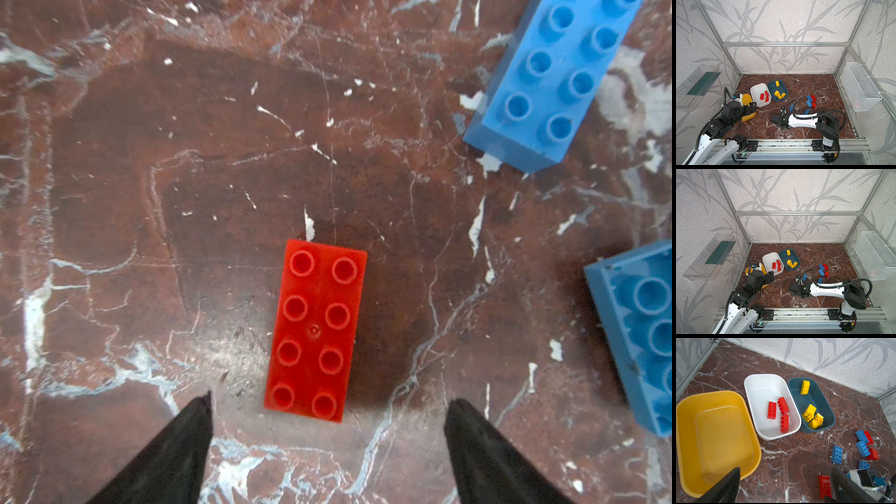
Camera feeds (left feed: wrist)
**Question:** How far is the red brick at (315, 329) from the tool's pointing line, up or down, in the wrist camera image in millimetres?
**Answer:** Up 9 mm.

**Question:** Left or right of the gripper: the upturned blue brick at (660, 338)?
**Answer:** Right.

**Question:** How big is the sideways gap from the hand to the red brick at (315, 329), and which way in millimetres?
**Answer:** Left 2 mm.

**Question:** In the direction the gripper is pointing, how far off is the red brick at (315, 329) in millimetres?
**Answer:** 26 mm.

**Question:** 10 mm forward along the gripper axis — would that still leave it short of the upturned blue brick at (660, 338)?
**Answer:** Yes.

